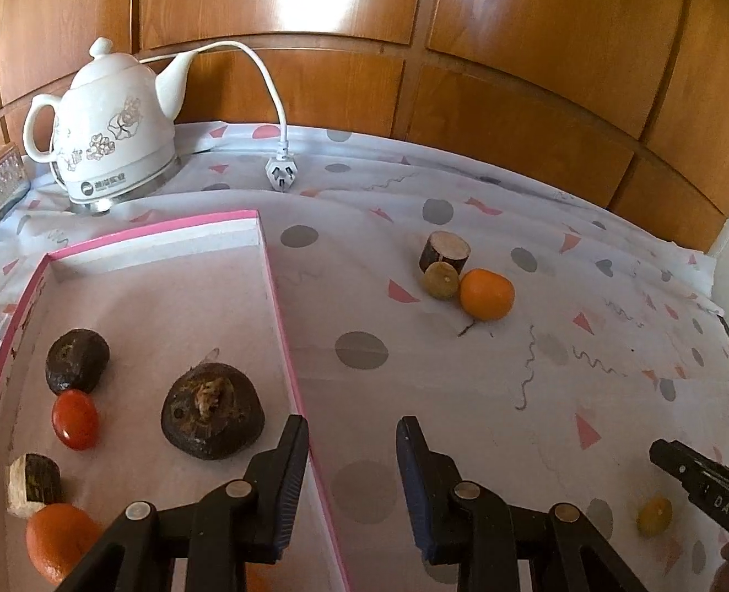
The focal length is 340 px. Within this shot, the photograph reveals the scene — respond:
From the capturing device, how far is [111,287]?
197 mm

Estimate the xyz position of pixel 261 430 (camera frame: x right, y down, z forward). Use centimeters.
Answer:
(-4.6, 6.0, 13.9)

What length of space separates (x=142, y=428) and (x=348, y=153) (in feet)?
1.23

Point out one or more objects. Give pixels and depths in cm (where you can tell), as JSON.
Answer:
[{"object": "small yellow fruit", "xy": [654, 515]}, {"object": "pink-rimmed white tray", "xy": [273, 304], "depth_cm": 18.6}, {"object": "small greenish fruit", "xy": [441, 281], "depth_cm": 23.4}, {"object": "red tomato", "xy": [75, 419], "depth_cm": 10.7}, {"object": "white kettle", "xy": [111, 127], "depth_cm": 23.3}, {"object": "cut stub", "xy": [446, 249], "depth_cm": 25.1}]

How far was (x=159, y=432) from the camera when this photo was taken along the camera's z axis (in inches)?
5.31

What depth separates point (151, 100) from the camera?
258 mm

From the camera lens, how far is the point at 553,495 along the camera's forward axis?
0.14 meters

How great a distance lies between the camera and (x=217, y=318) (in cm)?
19.2

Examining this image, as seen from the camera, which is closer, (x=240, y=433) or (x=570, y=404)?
(x=240, y=433)

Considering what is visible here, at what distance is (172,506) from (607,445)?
0.27 meters

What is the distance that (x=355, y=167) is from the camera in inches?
15.20

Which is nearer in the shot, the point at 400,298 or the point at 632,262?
the point at 400,298

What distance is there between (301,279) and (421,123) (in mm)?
312

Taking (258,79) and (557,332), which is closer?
(557,332)

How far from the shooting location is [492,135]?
41.4 centimetres

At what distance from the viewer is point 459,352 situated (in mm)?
210

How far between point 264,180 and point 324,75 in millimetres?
173

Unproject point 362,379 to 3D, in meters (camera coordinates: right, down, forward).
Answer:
(-0.001, 0.045, 0.180)
